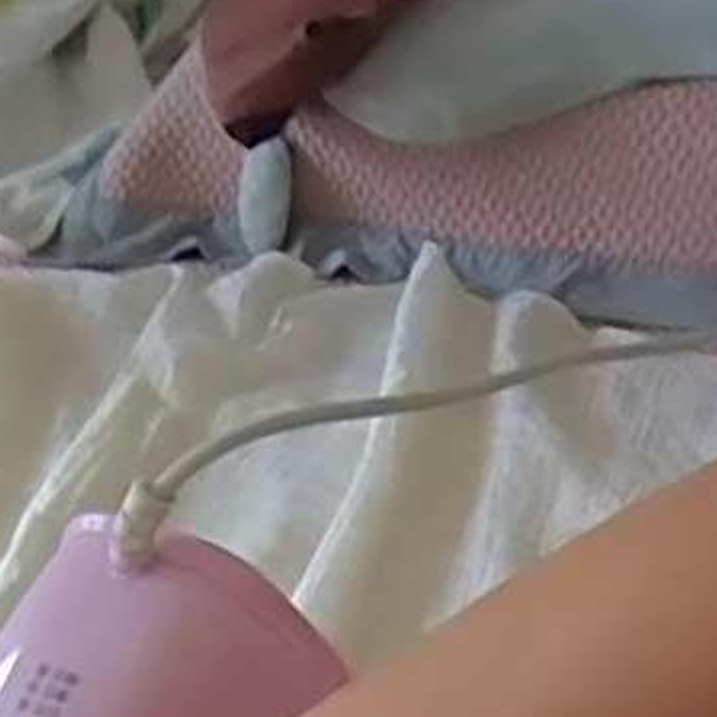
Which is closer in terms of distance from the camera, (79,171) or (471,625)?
(471,625)

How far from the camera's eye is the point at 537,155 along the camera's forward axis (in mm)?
704

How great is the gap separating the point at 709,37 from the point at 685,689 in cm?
46.8

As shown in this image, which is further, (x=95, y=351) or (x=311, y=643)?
(x=95, y=351)

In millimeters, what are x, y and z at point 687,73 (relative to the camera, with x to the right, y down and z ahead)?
(172, -149, 674)

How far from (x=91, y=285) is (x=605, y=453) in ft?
1.044

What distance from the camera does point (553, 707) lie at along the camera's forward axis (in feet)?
0.912

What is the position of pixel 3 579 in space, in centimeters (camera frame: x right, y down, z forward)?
(-15.1, 9.5, 57.3)

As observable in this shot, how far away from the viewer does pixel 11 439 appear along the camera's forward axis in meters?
0.675

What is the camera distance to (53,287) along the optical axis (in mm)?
753

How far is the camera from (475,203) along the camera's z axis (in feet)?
2.389

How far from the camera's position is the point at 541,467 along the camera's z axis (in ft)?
1.955

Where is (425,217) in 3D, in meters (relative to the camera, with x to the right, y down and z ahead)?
(0.038, -0.081, 0.746)

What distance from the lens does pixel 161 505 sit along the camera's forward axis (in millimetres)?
391

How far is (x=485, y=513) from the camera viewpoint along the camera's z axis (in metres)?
0.591

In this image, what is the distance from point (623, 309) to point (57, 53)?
426 mm

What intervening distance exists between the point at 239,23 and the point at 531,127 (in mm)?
184

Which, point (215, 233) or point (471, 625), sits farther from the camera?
point (215, 233)

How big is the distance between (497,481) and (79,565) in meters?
0.238

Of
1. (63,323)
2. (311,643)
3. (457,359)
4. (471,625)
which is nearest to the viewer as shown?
(471,625)

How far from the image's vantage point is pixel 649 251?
694mm

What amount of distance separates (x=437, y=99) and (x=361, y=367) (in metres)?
0.151

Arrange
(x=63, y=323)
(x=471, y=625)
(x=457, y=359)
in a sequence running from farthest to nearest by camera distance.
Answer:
1. (x=63, y=323)
2. (x=457, y=359)
3. (x=471, y=625)
